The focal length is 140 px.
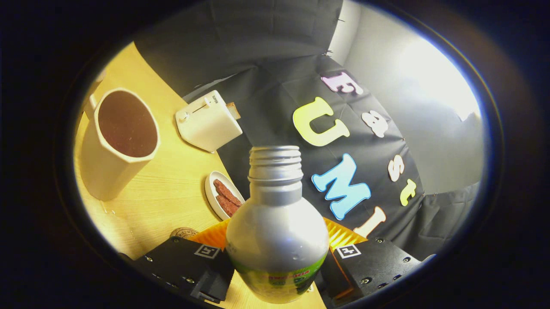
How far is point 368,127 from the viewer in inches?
31.95

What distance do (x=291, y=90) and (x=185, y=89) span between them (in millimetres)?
741

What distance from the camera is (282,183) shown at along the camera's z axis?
7.4 centimetres

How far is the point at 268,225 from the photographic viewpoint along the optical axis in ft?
0.218

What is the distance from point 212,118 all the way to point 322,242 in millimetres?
375

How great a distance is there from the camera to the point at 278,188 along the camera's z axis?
7.4 cm

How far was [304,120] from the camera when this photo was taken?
29.21 inches

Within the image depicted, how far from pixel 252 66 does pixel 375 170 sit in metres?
1.210

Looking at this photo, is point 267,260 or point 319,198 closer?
point 267,260

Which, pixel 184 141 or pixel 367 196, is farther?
pixel 367 196

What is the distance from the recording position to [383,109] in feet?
2.944

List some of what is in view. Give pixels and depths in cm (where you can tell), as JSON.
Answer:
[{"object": "small round disc", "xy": [184, 232]}, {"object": "wooden table", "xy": [172, 193]}, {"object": "uncapped metal bottle", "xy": [277, 223], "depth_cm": 6.7}, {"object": "pale faceted cup", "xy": [116, 143]}, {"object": "white toaster", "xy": [208, 122], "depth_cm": 32.7}]

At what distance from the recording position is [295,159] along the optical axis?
8.1 centimetres

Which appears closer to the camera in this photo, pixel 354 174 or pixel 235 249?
pixel 235 249

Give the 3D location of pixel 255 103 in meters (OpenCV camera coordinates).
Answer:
(-0.140, -0.378, 0.752)

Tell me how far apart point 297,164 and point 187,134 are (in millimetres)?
358

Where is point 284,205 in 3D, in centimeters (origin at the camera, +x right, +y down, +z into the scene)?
(0.3, 2.9, 7.5)

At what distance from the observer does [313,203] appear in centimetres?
65.8
